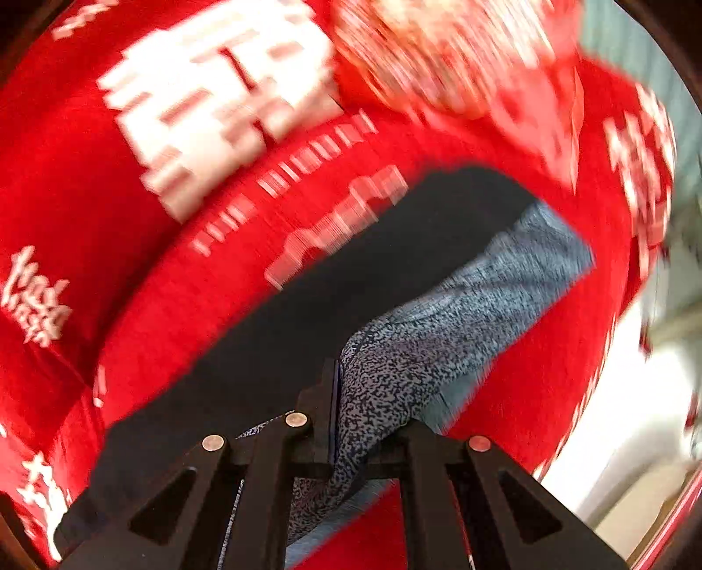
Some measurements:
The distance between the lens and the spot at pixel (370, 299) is 206 millimeters.
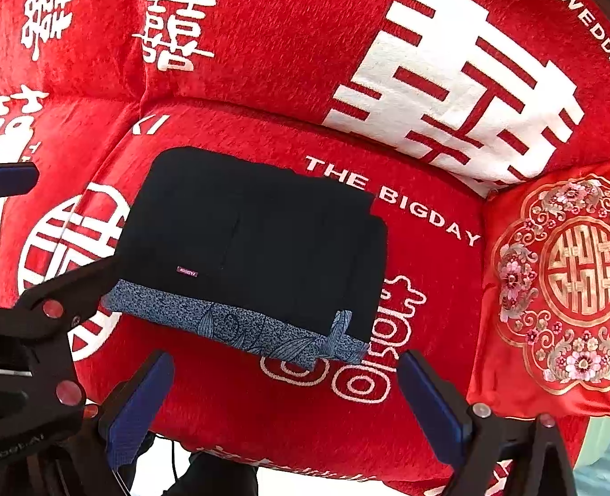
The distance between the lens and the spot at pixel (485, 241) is 379 millimeters.
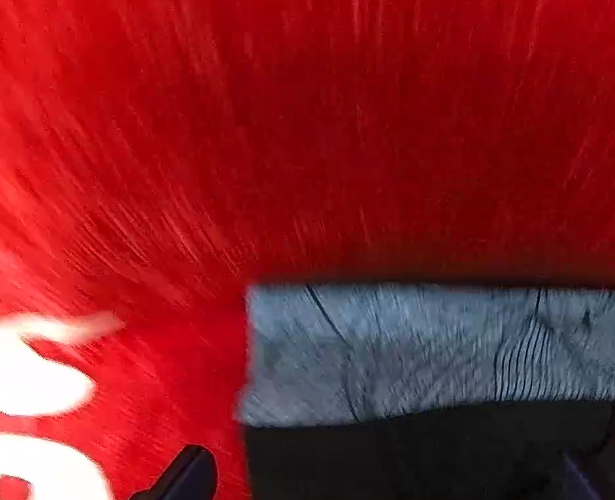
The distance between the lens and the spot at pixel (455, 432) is 104 millimeters.
